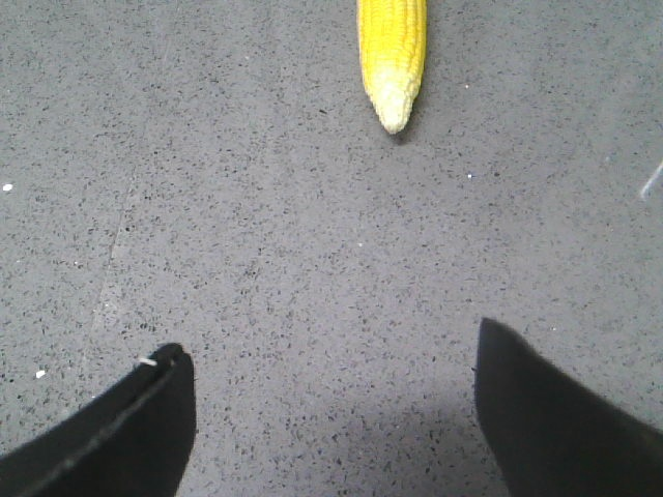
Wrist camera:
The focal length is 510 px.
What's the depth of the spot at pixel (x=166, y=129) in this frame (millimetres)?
About 355 millimetres.
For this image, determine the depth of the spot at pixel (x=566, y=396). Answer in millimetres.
About 85 millimetres.
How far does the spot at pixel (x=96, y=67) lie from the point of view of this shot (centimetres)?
About 38.9 centimetres.
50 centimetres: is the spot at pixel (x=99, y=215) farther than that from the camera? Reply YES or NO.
NO.
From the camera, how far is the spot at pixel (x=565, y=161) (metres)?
About 0.335 metres.
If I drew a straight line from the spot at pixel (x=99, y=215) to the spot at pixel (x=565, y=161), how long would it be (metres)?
About 0.299 metres.
